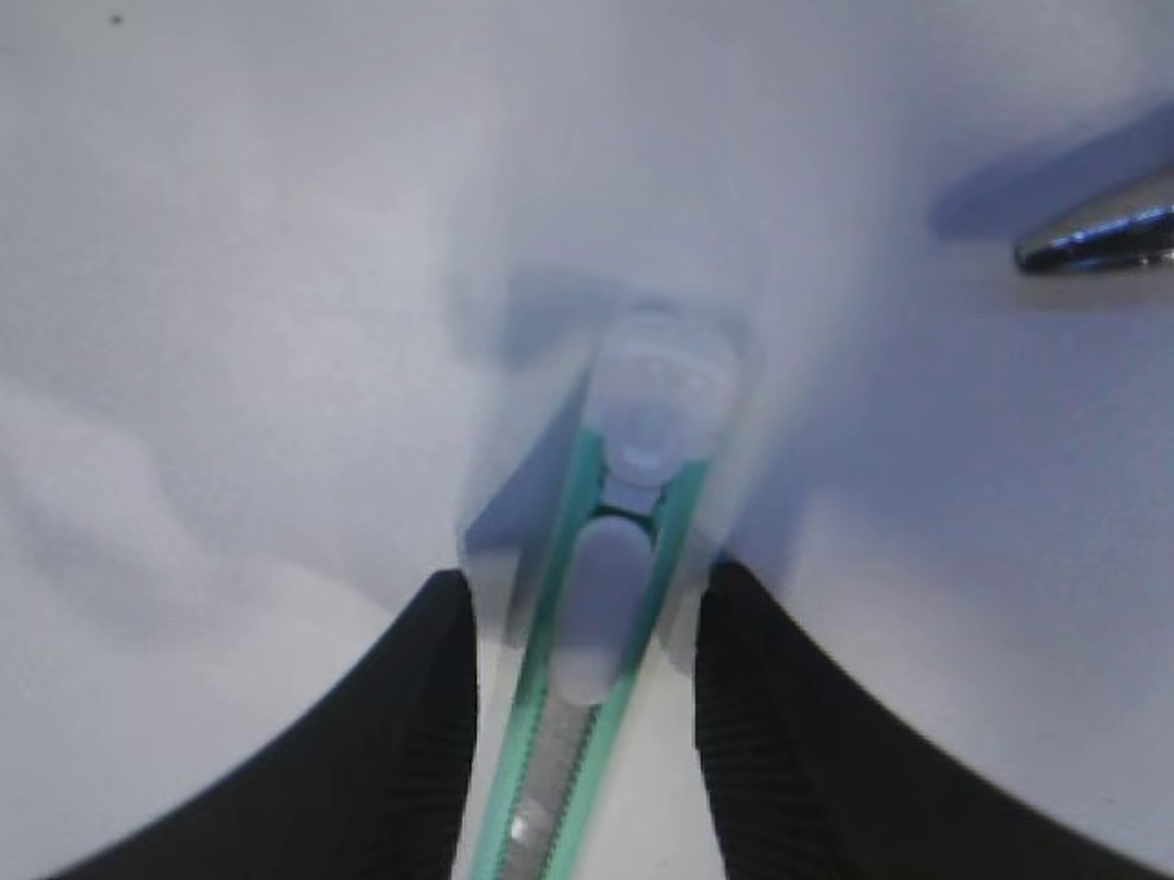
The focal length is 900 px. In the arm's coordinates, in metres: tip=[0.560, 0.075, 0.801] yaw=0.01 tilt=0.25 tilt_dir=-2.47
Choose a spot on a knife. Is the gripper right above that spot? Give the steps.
Knife: at (615, 550)
Spot straight below the gripper: (581, 593)
Error right in the picture ≈ 0.005 m
Error up in the picture ≈ 0.016 m
Picture right, in the arm's axes = (cos(yaw), sin(yaw)) = (cos(0.01), sin(0.01)) = (1.000, 0.010)
Picture up, in the arm's axes = (-sin(yaw), cos(yaw)) = (-0.010, 1.000)
Move = error right × picture right + error up × picture up = 0.005 × (1.000, 0.010) + 0.016 × (-0.010, 1.000) = (0.005, 0.016) m
New position = tip + move = (0.560, 0.075) + (0.005, 0.016) = (0.565, 0.091) m
Length of the move = √(0.005² + 0.016²) = 0.017 m
Lined up (within 0.02 m)? 0.017 < 0.02, so yes
